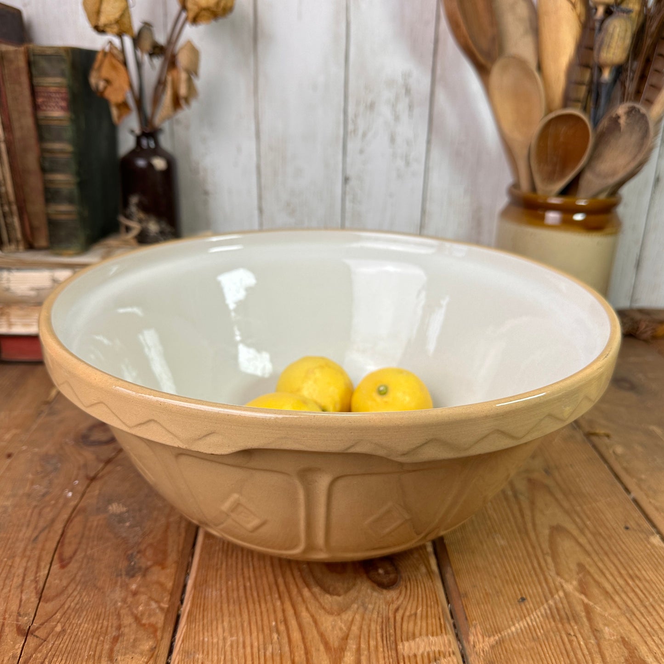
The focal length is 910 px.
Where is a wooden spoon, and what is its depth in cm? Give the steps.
Position in the image: (516, 110)
Edge pixels: (511, 55), (526, 190)
Size in the image = sqrt((526 - 511)^2 + (190 - 55)^2) = 136 px
Physical size ≈ 12.3 cm
Distance from the camera = focal length * physical size / size in the image = 910 * 12.3 / 136 = 82.3 cm
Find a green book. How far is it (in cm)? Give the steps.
Position in the image: (74, 149)
Edge pixels: (60, 48), (86, 247)
Size in the image = sqrt((86 - 60)^2 + (247 - 48)^2) = 201 px
Physical size ≈ 18.7 cm
Distance from the camera = focal length * physical size / size in the image = 910 * 18.7 / 201 = 84.7 cm
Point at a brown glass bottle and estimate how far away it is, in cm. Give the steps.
Position in the image: (150, 189)
Edge pixels: (143, 133), (157, 240)
Size in the image = sqrt((157 - 143)^2 + (240 - 133)^2) = 108 px
Physical size ≈ 10.4 cm
Distance from the camera = focal length * physical size / size in the image = 910 * 10.4 / 108 = 87.6 cm
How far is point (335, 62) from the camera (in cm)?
90.9
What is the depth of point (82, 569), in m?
0.616
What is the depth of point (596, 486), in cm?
70.0
